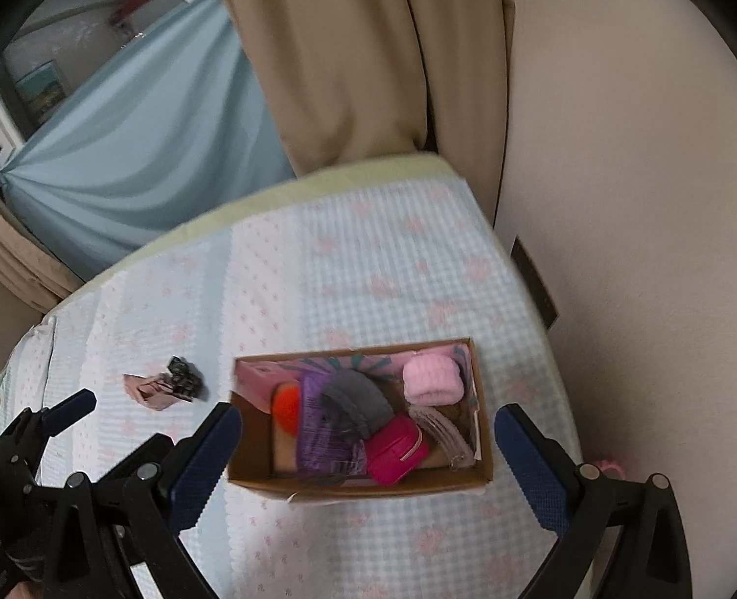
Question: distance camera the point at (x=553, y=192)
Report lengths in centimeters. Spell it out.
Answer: fifty-one centimetres

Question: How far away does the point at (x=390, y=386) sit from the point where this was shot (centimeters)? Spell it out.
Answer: forty-one centimetres

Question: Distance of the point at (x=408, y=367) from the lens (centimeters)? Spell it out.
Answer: thirty-six centimetres

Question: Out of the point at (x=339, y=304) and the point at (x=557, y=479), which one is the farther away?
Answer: the point at (x=339, y=304)

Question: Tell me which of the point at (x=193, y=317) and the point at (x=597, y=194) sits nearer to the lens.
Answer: the point at (x=597, y=194)

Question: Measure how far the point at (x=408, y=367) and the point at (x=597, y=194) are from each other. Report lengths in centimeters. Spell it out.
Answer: forty-three centimetres

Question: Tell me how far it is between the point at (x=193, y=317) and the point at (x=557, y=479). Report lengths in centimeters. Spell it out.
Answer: sixty-six centimetres

